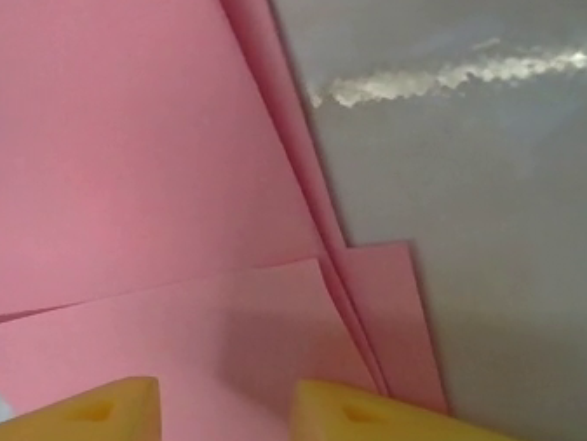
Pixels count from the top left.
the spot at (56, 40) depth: 0.105 m.
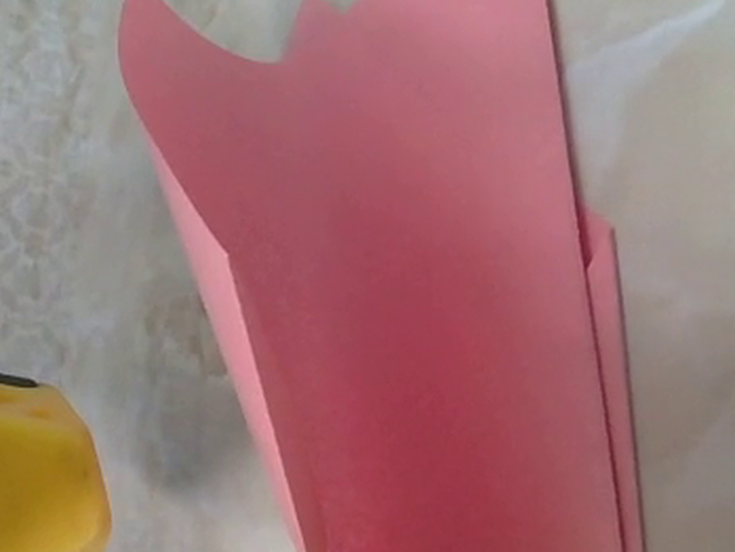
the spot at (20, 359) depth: 0.346 m.
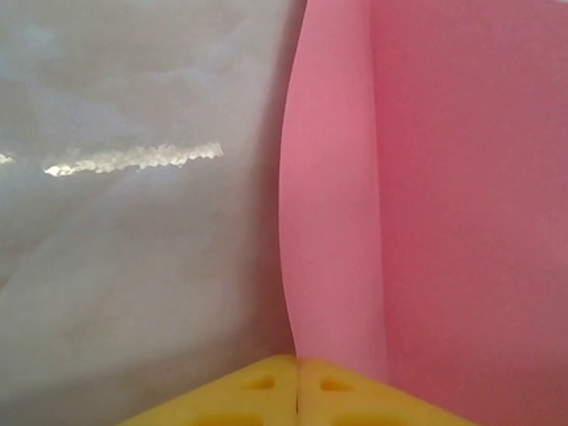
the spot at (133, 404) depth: 0.085 m.
